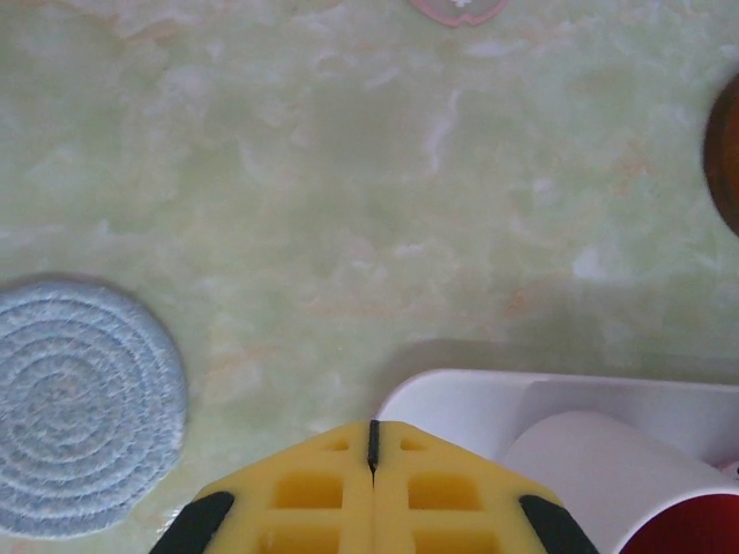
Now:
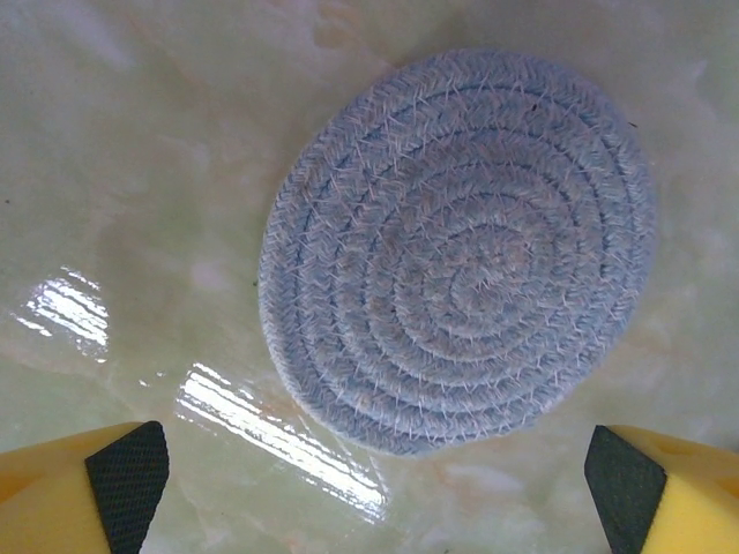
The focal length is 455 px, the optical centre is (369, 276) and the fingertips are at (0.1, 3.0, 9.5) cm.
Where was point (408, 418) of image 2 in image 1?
[87, 504]
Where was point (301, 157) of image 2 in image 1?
out of view
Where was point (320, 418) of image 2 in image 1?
[31, 536]
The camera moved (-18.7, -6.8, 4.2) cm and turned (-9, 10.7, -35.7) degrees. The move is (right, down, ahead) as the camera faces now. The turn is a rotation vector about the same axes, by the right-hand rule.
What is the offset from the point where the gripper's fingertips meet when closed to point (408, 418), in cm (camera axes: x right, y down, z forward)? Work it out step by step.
Same point in image 1: (87, 504)
Lens distortion: small
With the camera's turn undone = (87, 504) rotated by (9, -10.7, 35.7) degrees = (-105, 199)
Disparity in x = -105 - 408 = -513 px
Pixels from centre = -105 - 369 = -474 px
Depth = (focal length * move right - pixels from centre * move ahead) / disparity = (455 * (-18.7) - (-474) * 4.2) / (-513) = (-8508.5 - (-1990.8)) / (-513) = -6517.7 / (-513) = 12.7 cm
Right of the camera = (x - centre x) * depth / focal length = (408 - 369) * 12.7 / 455 = 1.1 cm
Down from the camera = (y - centre y) * depth / focal length = (418 - 276) * 12.7 / 455 = 4.0 cm
From the fingertips = (right, down, depth) - fingertips = (1.1, 4.0, 12.7) - (0.1, 3.0, 9.5) = (1.0, 1.0, 3.2) cm
Between the fingers? no
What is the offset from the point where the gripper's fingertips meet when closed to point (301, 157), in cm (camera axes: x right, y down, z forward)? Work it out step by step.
Same point in image 1: out of view, so can't triangulate
Depth: about 9.9 cm
Right of the camera = (x - centre x) * depth / focal length = (301 - 369) * 9.9 / 455 = -1.5 cm
Down from the camera = (y - centre y) * depth / focal length = (157 - 276) * 9.9 / 455 = -2.6 cm
From the fingertips = (right, down, depth) - fingertips = (-1.5, -2.6, 9.9) - (0.1, 3.0, 9.5) = (-1.6, -5.6, 0.4) cm
Between the fingers? no
